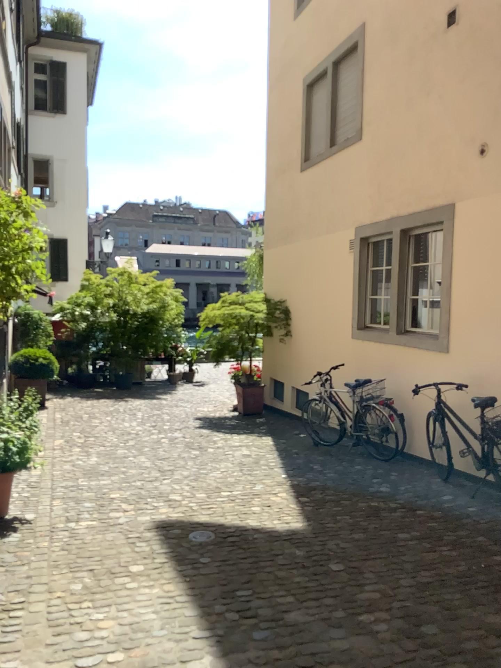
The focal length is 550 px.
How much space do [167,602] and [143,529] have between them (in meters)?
1.14

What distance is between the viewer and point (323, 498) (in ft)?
16.0

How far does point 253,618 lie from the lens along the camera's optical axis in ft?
9.10

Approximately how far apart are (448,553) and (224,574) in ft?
4.98

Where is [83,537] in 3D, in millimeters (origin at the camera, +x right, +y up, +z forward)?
(-1177, -1439, 3881)

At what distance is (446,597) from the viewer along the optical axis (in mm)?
3023

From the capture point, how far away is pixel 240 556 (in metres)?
3.55

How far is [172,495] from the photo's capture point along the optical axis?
4.83 meters

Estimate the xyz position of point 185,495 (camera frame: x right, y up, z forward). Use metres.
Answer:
(-0.58, -1.43, 4.83)

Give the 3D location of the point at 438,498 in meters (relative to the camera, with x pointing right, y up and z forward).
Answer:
(1.68, -1.50, 4.98)

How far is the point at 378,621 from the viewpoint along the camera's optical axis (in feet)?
9.09

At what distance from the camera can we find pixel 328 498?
4871 millimetres

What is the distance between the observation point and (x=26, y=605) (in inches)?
114

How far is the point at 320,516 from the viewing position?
14.3 feet
